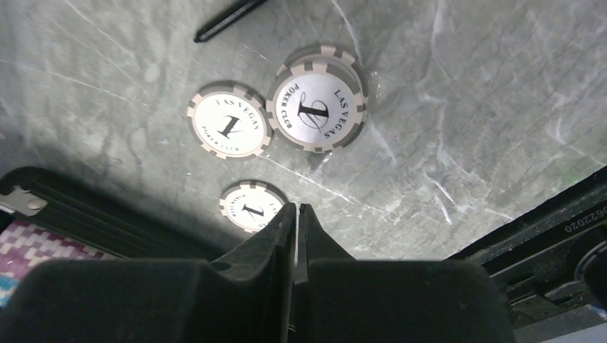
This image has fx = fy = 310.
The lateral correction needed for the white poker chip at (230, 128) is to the left.
